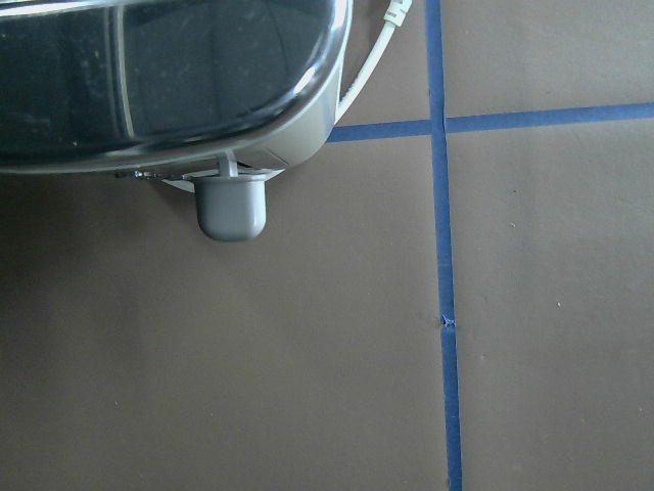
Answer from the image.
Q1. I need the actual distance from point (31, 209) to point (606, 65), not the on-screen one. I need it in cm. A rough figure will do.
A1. 39 cm or so.

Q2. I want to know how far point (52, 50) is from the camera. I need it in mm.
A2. It's roughly 131 mm from the lens.

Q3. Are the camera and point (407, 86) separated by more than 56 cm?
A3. No.

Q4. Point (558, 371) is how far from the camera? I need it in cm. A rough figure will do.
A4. Roughly 33 cm.

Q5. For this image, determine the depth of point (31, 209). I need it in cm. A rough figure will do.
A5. About 32 cm from the camera.

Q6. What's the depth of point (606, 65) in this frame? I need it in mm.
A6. Point (606, 65) sits about 310 mm away.

